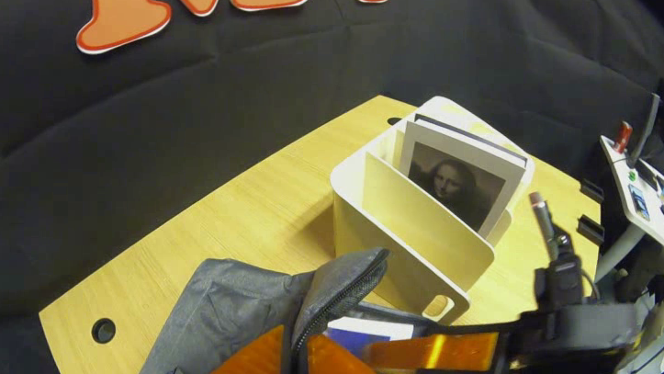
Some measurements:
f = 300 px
Is distance camera to the spot at pixel [440, 219] smaller than 870 mm? Answer yes or no. yes
The spot at pixel [163, 79] is it farther from camera than the spot at pixel [388, 80]? Answer yes or no. no
Looking at this photo, what's the depth of the spot at pixel [182, 97] (mm)? Just the number. 409
Can you tell how far the spot at pixel [234, 218] is from the camera (mm)? Just the number. 554
Find which of the spot at pixel [192, 229] and the spot at pixel [440, 217] lies farther from the camera. spot at pixel [192, 229]
